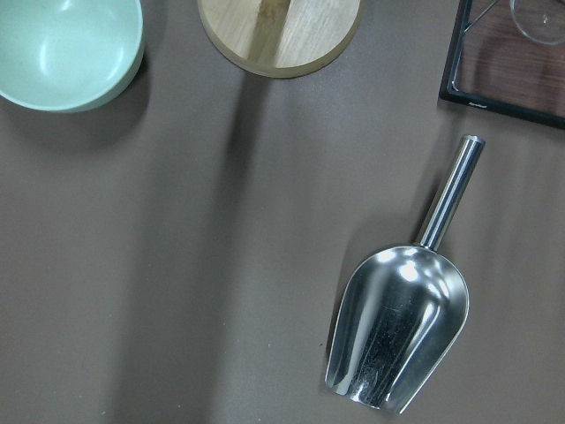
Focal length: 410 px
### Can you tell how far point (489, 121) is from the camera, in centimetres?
37 cm

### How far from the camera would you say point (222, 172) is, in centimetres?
36 cm

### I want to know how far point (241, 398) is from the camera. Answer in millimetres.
354 mm

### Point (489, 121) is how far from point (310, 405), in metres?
0.30 m

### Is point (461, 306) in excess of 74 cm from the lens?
no

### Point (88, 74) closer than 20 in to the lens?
yes

